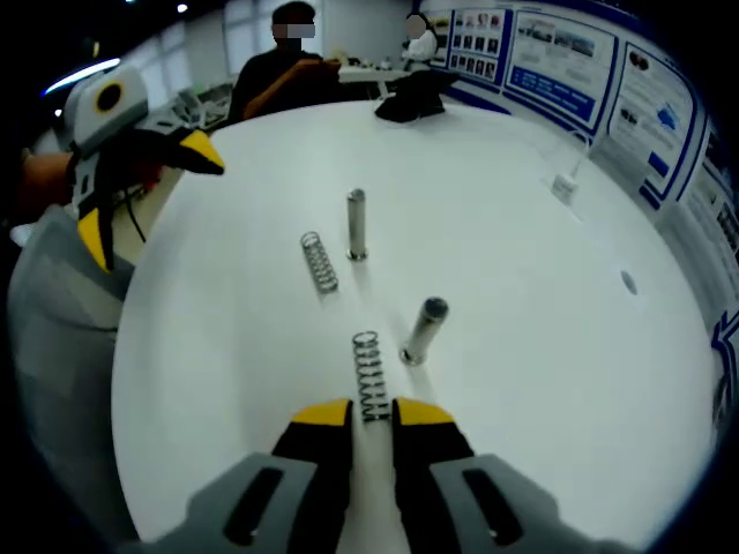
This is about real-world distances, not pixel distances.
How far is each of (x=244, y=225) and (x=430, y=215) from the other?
0.595 ft

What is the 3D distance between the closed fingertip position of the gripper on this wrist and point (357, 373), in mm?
20

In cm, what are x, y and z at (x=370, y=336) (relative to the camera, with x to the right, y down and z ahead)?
(-0.2, 3.2, 15.0)

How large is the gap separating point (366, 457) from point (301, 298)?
112mm

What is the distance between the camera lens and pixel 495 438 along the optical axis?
0.11 m

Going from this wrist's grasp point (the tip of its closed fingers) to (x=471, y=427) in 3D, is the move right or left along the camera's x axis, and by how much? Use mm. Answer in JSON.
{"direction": "right", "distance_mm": 53}

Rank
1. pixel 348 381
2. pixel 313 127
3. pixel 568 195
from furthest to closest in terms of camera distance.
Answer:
pixel 313 127
pixel 568 195
pixel 348 381

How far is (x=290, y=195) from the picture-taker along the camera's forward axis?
0.779 feet

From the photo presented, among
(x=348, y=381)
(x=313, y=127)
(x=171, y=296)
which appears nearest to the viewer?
(x=348, y=381)

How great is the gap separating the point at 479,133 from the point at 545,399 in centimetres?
50.8

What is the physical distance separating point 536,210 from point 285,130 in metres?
0.44

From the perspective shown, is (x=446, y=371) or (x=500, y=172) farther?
(x=500, y=172)

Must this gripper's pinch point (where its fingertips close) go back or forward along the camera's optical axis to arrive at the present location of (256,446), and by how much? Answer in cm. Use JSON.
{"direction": "back", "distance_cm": 2.0}

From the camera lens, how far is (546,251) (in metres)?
0.20

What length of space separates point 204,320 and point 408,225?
0.19m

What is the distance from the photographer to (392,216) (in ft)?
0.71

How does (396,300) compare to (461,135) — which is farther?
(461,135)

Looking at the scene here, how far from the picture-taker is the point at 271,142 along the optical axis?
0.34m

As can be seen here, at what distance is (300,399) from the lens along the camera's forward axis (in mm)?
125

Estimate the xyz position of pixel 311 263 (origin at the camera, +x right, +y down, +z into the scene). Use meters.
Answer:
(-0.047, -0.016, 0.177)

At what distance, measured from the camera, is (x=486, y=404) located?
124 millimetres

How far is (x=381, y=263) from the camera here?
0.606ft

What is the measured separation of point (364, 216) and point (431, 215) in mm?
94

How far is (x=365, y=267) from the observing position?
182mm

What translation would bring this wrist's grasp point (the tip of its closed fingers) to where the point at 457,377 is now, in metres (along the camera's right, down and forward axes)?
(0.047, -0.005, 0.009)

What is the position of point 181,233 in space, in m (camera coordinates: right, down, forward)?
(-0.215, -0.058, 0.206)

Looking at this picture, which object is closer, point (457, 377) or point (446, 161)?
point (457, 377)
